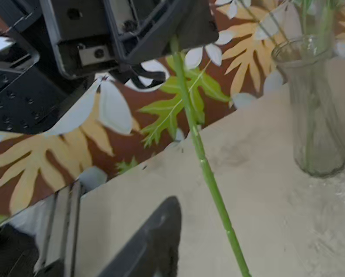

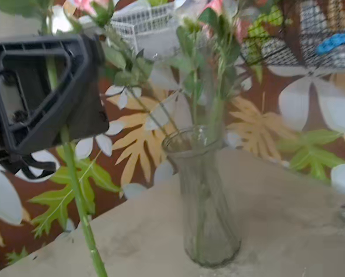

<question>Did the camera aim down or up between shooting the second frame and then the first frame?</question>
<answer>Down</answer>
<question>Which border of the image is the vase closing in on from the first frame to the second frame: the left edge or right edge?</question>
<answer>Left edge</answer>
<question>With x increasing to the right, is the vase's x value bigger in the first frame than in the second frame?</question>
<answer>Yes</answer>
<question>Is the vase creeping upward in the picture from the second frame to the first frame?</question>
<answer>Yes</answer>
